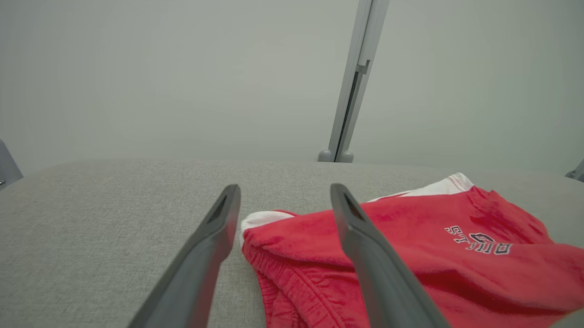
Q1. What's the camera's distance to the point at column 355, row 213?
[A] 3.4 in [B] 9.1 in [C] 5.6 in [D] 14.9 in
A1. A

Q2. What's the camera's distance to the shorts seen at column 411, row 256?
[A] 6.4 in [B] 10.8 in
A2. A

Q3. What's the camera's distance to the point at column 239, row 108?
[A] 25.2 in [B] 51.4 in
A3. A

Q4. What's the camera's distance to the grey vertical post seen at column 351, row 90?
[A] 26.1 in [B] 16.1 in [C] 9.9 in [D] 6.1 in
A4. A

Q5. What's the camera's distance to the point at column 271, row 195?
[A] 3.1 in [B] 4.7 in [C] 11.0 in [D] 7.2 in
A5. C

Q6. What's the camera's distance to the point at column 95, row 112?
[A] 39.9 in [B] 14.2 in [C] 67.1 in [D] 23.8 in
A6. D

